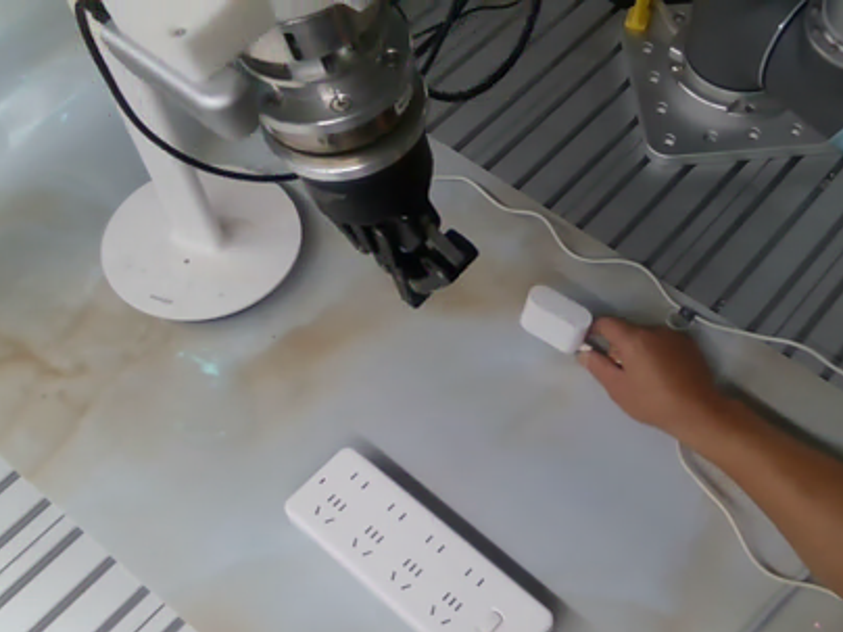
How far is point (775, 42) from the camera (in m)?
0.902
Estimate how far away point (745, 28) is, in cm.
91.8
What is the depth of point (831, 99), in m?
0.875
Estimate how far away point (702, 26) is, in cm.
95.9
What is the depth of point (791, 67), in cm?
89.8
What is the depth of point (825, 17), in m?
0.827
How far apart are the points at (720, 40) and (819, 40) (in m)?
0.129
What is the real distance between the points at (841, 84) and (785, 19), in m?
0.092
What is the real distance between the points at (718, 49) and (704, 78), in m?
0.045
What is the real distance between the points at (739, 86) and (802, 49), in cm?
11.5
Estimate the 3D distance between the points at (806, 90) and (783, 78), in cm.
2.9
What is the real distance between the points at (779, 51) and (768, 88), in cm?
4.4
